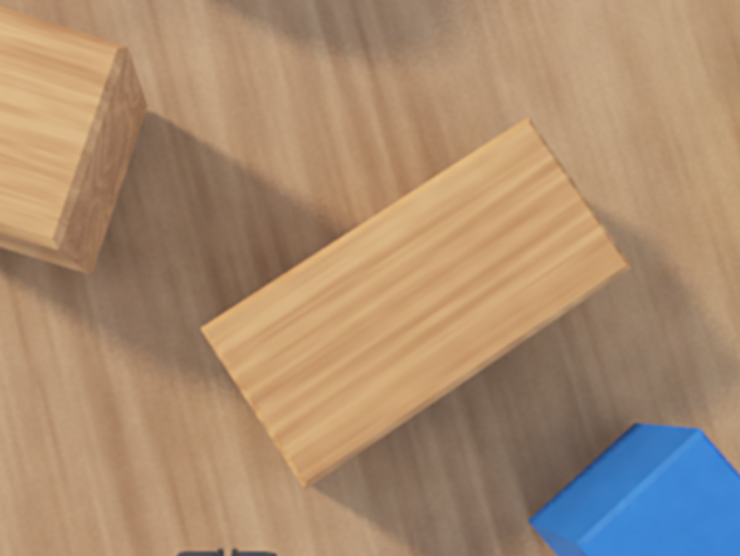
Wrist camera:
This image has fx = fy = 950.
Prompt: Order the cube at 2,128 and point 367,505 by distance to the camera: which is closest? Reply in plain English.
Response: The nearer to the camera, of the cube at 2,128 and point 367,505, is the cube at 2,128.

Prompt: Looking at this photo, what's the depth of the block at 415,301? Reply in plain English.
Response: The depth at the block at 415,301 is 17.9 cm.

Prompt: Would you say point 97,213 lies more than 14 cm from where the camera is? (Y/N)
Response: Y.

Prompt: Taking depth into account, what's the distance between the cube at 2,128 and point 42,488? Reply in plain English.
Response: The straight-line distance between the cube at 2,128 and point 42,488 is 7.6 cm.

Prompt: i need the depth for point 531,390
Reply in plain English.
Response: By my estimate, point 531,390 is 20.7 cm from the camera.

